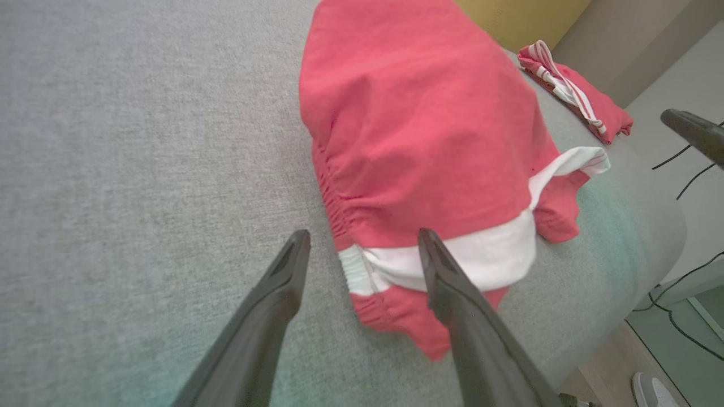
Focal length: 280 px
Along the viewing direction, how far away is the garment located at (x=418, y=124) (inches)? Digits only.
4.1

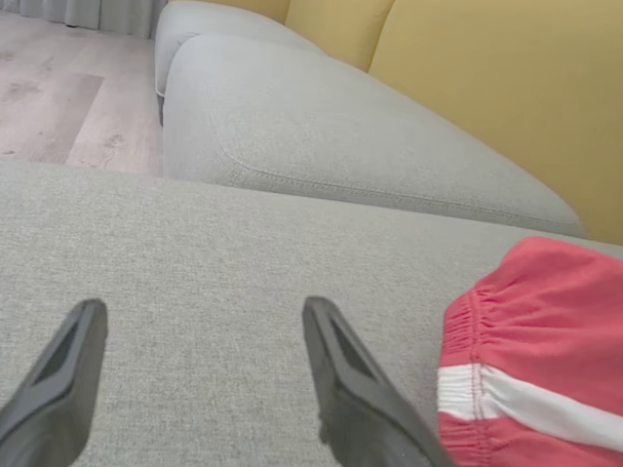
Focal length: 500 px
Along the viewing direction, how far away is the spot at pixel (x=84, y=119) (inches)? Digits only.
63.6

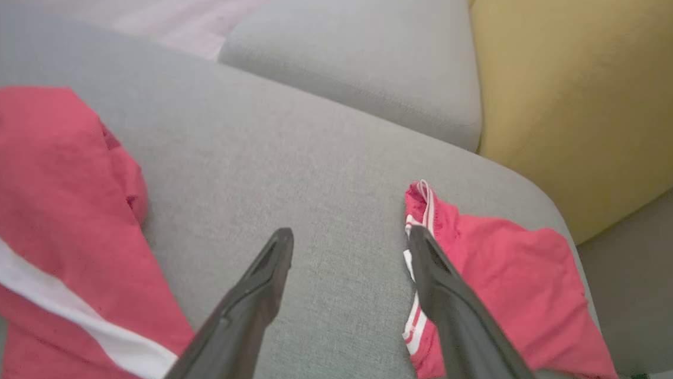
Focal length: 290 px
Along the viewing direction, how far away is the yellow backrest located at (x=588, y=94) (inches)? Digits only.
16.7

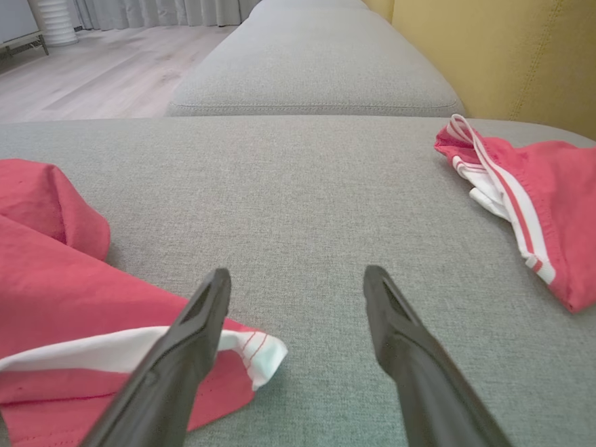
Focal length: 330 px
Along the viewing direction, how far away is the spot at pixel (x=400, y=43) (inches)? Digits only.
34.1

